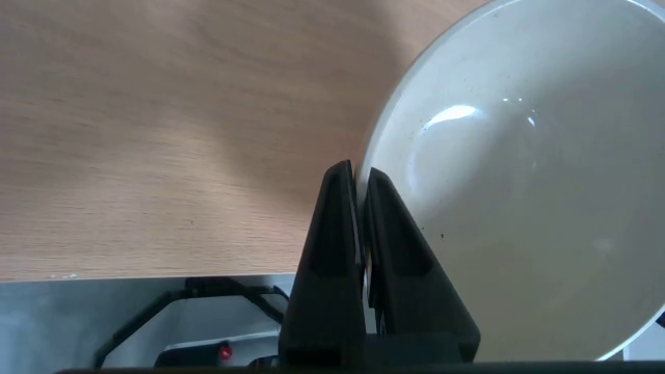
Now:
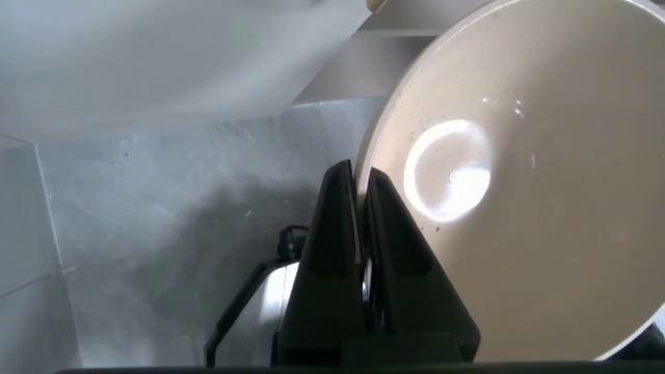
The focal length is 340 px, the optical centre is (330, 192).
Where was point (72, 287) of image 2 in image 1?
out of view
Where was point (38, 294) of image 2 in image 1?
out of view
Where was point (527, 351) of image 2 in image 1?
out of view
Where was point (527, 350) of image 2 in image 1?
out of view
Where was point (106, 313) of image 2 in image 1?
out of view
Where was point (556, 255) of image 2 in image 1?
out of view
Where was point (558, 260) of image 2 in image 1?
out of view
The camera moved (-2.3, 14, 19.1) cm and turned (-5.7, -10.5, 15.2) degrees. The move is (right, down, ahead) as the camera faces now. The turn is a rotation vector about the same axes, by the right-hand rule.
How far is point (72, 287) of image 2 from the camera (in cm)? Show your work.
Match in image 1: out of view, so can't triangulate
Estimated depth ≈ 60.7 cm
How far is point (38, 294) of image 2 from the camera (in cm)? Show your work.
Match in image 1: out of view, so can't triangulate
Estimated depth ≈ 52.3 cm
